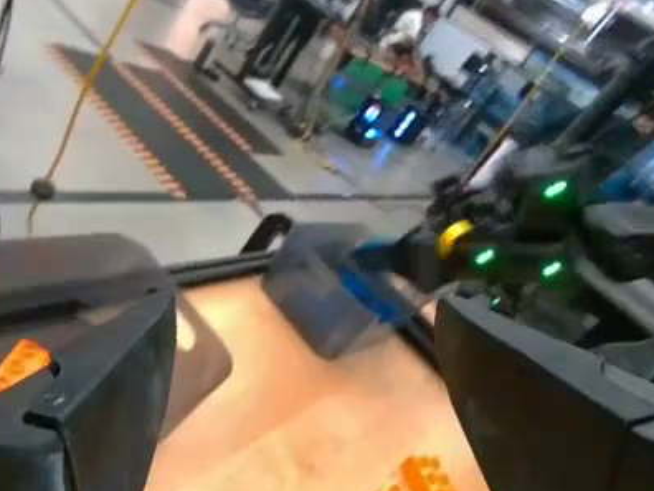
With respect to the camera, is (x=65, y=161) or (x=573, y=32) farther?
(x=573, y=32)

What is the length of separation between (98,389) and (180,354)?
1.049 feet

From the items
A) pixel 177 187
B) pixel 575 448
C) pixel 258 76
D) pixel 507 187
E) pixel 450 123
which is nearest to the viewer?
pixel 575 448

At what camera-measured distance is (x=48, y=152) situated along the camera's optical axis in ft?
6.895

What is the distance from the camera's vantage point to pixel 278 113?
4.484 meters

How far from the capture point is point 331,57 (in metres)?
4.520

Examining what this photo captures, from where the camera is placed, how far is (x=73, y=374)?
6.7 cm

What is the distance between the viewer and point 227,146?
3.348 meters

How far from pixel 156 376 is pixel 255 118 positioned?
4.194 meters

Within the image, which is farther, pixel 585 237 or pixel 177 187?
pixel 177 187

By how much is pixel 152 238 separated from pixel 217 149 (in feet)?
4.150

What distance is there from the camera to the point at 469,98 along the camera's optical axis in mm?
4964

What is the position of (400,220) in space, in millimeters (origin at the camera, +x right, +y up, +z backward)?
(550, 193, -4244)

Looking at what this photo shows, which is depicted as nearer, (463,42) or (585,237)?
(585,237)

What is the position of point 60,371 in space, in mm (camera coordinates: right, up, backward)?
(-36, -17, -68)

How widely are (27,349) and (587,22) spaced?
5118 millimetres

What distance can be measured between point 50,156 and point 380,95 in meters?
3.460

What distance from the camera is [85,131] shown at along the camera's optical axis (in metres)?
2.418

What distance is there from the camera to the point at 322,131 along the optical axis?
4906mm

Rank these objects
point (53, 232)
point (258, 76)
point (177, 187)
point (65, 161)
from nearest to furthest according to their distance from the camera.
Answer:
1. point (53, 232)
2. point (65, 161)
3. point (177, 187)
4. point (258, 76)

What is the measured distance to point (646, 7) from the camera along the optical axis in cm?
434.1

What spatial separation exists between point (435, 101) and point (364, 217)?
6.058ft

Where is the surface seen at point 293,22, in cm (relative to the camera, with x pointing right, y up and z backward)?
(-27.6, 178.8, -424.0)
